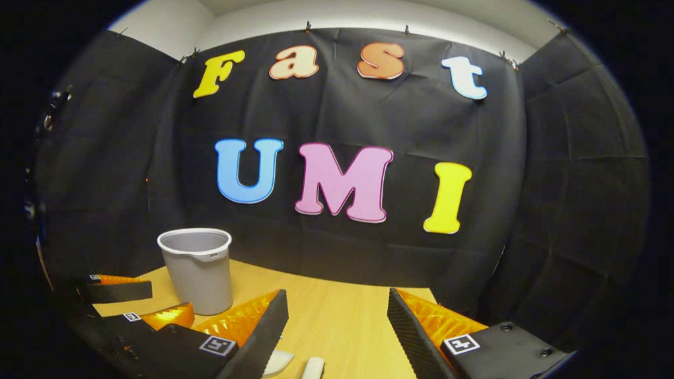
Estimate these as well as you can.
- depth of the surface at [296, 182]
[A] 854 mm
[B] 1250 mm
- A
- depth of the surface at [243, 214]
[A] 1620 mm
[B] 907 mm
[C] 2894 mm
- B
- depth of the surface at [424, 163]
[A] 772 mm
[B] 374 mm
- A
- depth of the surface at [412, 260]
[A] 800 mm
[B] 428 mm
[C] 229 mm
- A
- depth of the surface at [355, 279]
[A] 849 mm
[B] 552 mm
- A
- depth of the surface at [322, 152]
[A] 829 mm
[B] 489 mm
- A
